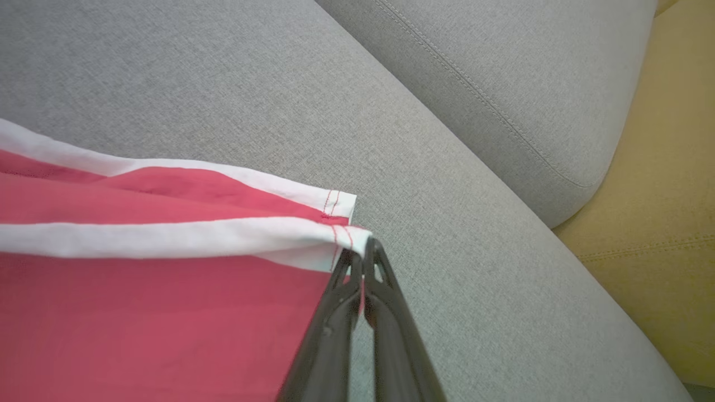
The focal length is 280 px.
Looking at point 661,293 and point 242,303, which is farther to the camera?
point 661,293

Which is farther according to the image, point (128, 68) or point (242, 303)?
point (128, 68)

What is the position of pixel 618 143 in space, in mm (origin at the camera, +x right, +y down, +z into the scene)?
(360, -80, 375)

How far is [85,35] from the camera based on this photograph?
0.639 feet

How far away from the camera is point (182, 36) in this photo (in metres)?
0.215

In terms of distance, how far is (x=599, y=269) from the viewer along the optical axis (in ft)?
1.144

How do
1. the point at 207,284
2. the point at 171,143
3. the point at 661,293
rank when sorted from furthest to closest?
the point at 661,293 > the point at 171,143 > the point at 207,284

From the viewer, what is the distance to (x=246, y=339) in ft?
0.487

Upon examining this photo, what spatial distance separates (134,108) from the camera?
18.9cm

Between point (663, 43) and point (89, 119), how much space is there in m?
0.800

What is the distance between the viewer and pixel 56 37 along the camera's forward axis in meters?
0.186

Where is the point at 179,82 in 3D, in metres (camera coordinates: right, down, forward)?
(-0.132, -0.087, 0.202)

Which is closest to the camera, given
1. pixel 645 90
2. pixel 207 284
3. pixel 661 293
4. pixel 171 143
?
pixel 207 284

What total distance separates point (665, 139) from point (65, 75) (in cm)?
58.6

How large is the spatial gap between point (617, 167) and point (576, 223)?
0.086m

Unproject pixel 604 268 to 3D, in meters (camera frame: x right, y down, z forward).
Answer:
(0.312, 0.086, 0.344)

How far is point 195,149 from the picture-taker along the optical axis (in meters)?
0.188

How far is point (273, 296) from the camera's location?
0.153 m

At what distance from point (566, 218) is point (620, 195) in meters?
0.066

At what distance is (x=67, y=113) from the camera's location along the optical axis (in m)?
0.172

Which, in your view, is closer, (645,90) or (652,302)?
(652,302)

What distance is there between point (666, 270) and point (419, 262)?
12.34 inches

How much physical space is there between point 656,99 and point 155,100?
1.977 feet
